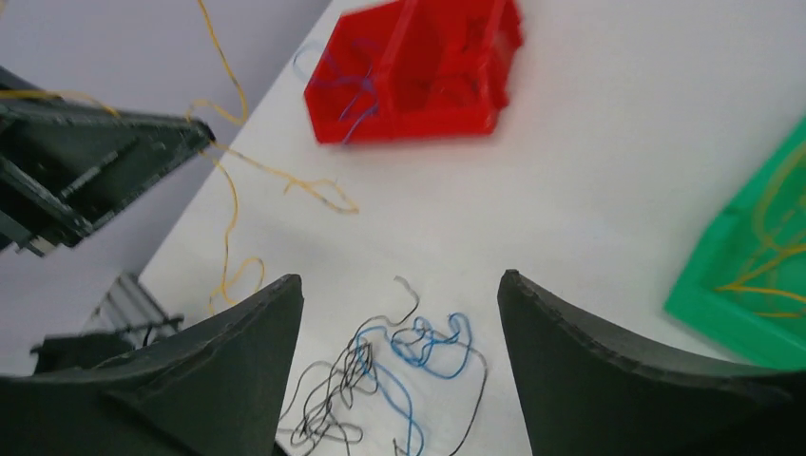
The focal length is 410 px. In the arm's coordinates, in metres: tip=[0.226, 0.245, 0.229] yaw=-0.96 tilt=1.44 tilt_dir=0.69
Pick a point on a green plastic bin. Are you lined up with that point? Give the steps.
Green plastic bin: at (754, 320)
Spot straight below the gripper: (540, 383)
Error right in the image ≈ 0.133 m
Error up in the image ≈ 0.014 m
Image right, in the arm's axes = (cos(yaw), sin(yaw)) = (cos(-0.96), sin(-0.96)) = (0.574, -0.819)
Image up, in the arm's axes = (-sin(yaw), cos(yaw)) = (0.819, 0.574)
Move = error right · image right + error up · image up = 0.133 · (0.574, -0.819) + 0.014 · (0.819, 0.574) = (0.088, -0.101) m
Target = tip + move = (0.226, 0.245) + (0.088, -0.101) = (0.314, 0.144) m
Distance to move = √(0.088² + (-0.101)²) = 0.134 m
Lined up (within 0.02 m)? 0.134 ≥ 0.02, so no
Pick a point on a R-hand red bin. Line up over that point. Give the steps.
R-hand red bin: at (410, 78)
Spot straight below the gripper: (540, 383)
Error right in the image ≈ -0.079 m
Error up in the image ≈ 0.334 m
Image right, in the arm's axes = (cos(yaw), sin(yaw)) = (cos(-0.96), sin(-0.96)) = (0.574, -0.819)
Image up, in the arm's axes = (-sin(yaw), cos(yaw)) = (0.819, 0.574)
Move = error right · image right + error up · image up = -0.079 · (0.574, -0.819) + 0.334 · (0.819, 0.574) = (0.228, 0.256) m
Target = tip + move = (0.226, 0.245) + (0.228, 0.256) = (0.454, 0.501) m
Distance to move = √(0.228² + 0.256²) = 0.343 m
Lined up before the move (within 0.02 m)? 0.343 ≥ 0.02, so no
